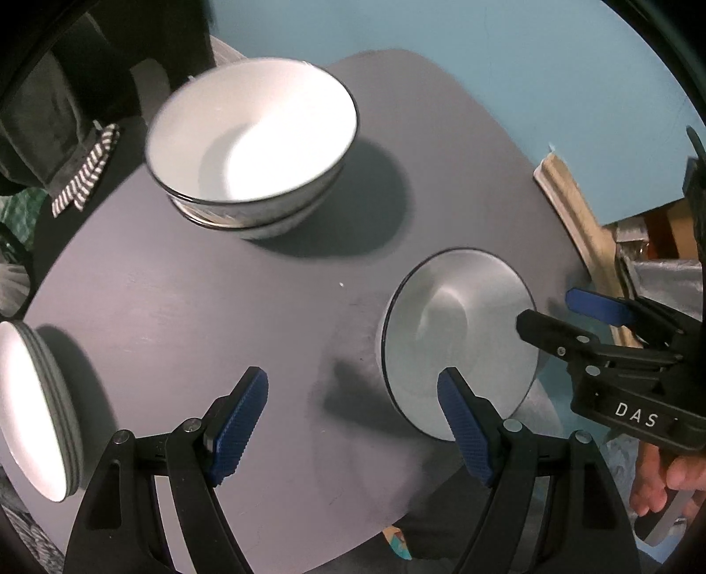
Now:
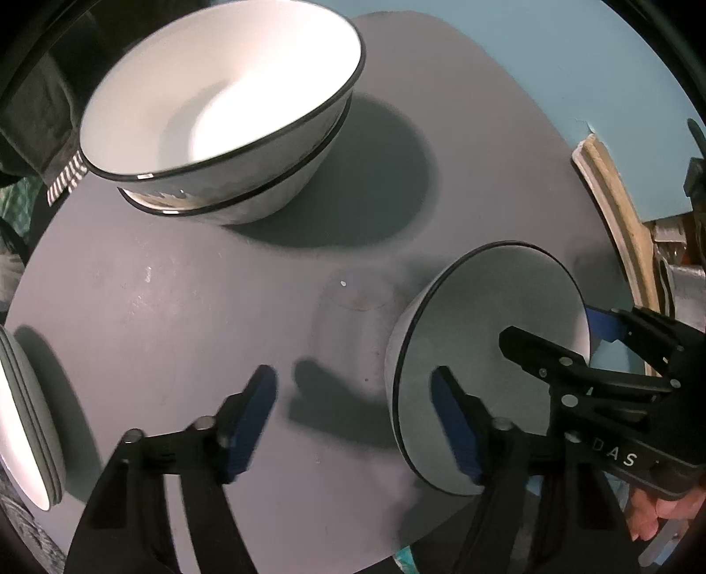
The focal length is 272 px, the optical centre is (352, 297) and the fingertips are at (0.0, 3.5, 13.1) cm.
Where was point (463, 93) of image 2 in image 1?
[439, 126]
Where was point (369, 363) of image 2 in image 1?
[364, 346]
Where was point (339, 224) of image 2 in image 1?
[338, 239]
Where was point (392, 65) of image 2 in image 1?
[378, 105]
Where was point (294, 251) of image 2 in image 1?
[302, 260]
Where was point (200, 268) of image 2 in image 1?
[225, 274]
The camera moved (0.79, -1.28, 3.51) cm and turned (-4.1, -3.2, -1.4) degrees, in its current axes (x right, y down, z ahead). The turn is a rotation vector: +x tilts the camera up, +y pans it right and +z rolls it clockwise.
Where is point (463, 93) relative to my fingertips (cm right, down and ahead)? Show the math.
In image 1: (439, 126)
Lens distortion: too large to triangulate
Estimated depth: about 15.2 cm
Right of the camera: about 8.6 cm
Down from the camera: about -15.8 cm
Offset = (right, down, depth) - fingertips = (8.6, -15.8, 15.2) - (0.0, 3.5, 13.1) = (8.6, -19.3, 2.1) cm
Between the fingers? no
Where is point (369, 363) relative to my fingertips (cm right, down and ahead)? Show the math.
In image 1: (364, 346)
Lens distortion: small
Corrected for the turn = (364, 346) rotated by (4.1, 3.2, 1.4) degrees = (378, 327)
Parallax in y = 327 - 363 = -36 px
Pixels from centre = 327 - 297 = 30 px
Depth = (focal length * move down - pixels from centre * move ahead) / parallax = (272 * (-1.28) - 30 * 3.51) / (-36) = (-348.16 - 105.3) / (-36) = -453.46 / (-36) = 12.6 cm
Right of the camera = (x - centre x) * depth / focal length = (369 - 352) * 12.6 / 272 = 0.8 cm
Down from the camera = (y - centre y) * depth / focal length = (363 - 297) * 12.6 / 272 = 3.1 cm
Offset = (right, down, depth) - fingertips = (0.8, 3.1, 12.6) - (0.0, 3.5, 13.1) = (0.8, -0.4, -0.5) cm
Between the fingers? yes
